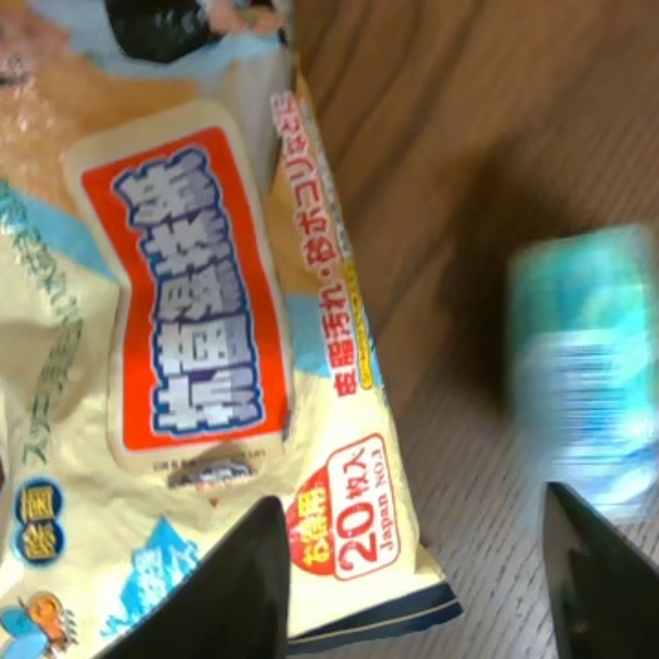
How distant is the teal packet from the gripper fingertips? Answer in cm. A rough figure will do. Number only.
9
